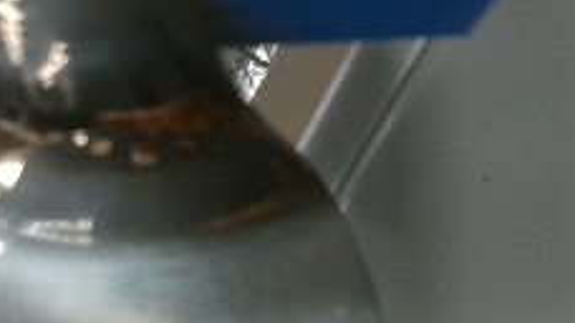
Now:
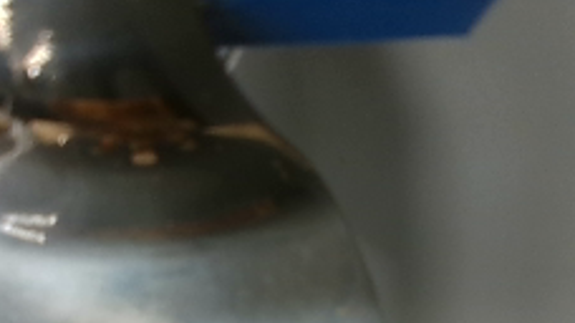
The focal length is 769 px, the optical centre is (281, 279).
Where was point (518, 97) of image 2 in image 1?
out of view
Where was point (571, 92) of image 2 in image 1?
out of view
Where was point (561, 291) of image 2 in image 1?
out of view
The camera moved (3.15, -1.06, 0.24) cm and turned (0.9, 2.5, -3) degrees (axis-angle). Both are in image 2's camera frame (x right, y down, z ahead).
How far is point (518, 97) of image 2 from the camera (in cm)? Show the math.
Same point in image 1: out of view, so can't triangulate
Depth ≈ 10.7 cm
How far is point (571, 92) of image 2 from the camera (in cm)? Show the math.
Same point in image 1: out of view, so can't triangulate
Depth ≈ 10.7 cm
